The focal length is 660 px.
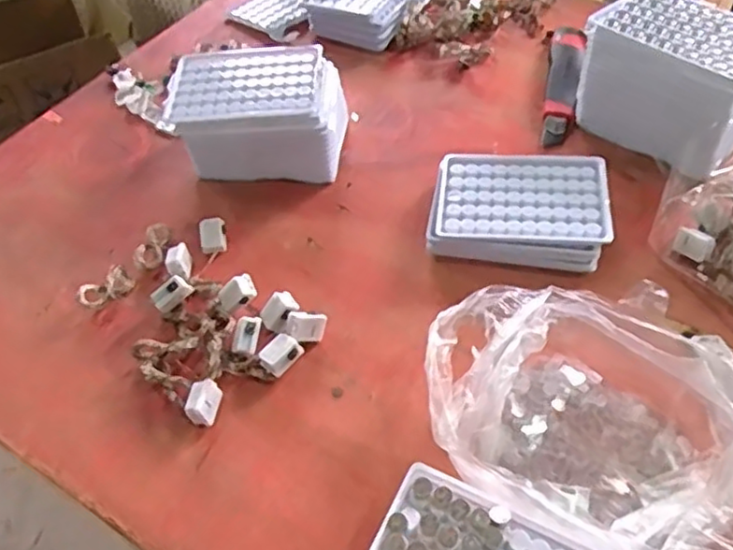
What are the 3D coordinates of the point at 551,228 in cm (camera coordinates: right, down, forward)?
(14.0, -3.5, 50.1)

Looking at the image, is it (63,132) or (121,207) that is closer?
(121,207)

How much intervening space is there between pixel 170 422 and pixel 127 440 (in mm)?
29

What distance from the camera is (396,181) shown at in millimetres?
593

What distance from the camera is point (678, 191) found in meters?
0.54

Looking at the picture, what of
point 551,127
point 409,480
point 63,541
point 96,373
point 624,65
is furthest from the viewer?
point 63,541

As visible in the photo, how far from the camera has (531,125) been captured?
0.63m

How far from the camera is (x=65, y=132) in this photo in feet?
2.15

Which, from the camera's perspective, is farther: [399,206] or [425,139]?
[425,139]

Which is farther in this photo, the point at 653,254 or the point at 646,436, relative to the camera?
the point at 653,254

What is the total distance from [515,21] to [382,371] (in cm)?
46.6

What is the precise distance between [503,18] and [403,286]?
0.39 metres

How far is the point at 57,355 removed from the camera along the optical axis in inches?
19.23

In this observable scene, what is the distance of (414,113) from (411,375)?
307 mm

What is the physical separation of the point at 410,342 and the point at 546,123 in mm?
270

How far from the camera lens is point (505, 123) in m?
0.64

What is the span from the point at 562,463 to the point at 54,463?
328 mm

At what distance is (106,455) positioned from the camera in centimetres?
43.2

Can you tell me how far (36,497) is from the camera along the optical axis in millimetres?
941

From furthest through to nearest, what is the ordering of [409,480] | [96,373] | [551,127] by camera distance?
1. [551,127]
2. [96,373]
3. [409,480]

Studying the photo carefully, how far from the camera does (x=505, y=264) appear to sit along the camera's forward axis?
515mm

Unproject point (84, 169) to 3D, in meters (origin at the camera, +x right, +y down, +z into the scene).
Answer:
(-0.261, -0.097, 0.610)

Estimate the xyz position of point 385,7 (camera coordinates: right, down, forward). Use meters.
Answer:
(0.021, -0.288, 0.709)
